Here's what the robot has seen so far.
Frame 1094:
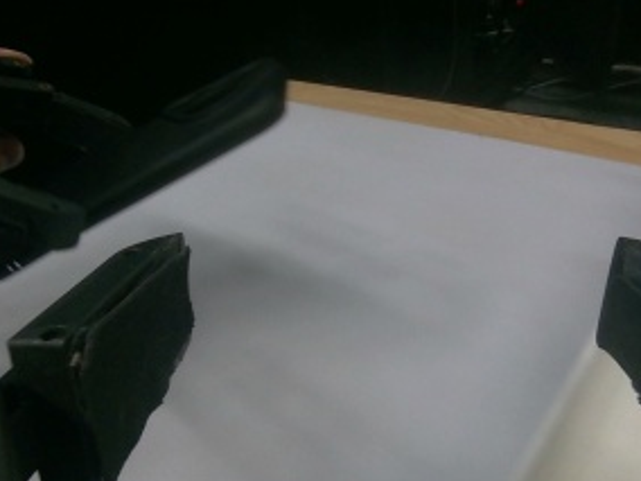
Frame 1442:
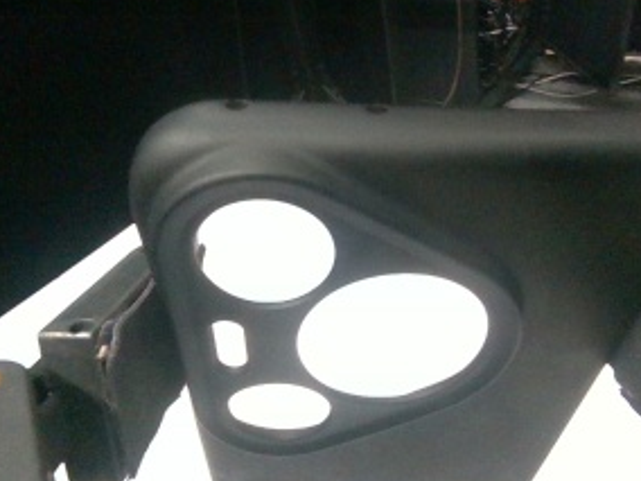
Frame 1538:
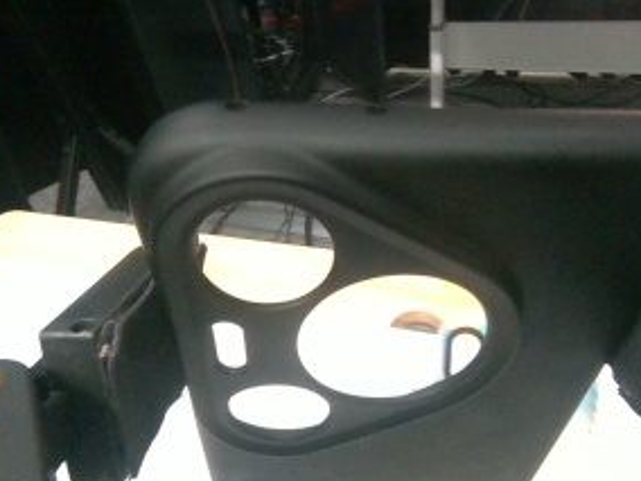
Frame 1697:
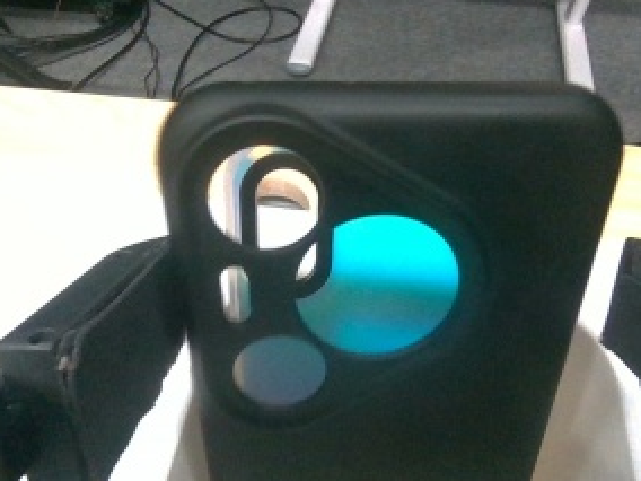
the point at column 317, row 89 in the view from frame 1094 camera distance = 0.681 m
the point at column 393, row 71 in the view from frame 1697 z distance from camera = 1.376 m
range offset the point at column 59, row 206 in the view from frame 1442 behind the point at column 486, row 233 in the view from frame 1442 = 1.008 m
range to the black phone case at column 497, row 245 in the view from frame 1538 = 0.067 m
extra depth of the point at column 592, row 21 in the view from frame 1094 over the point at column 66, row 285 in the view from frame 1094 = 1.143 m
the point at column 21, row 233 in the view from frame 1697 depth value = 0.253 m
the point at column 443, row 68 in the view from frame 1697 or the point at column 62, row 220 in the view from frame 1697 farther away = the point at column 443, row 68 in the view from frame 1697
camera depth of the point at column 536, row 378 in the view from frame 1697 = 0.084 m
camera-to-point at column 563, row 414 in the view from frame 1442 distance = 0.086 m
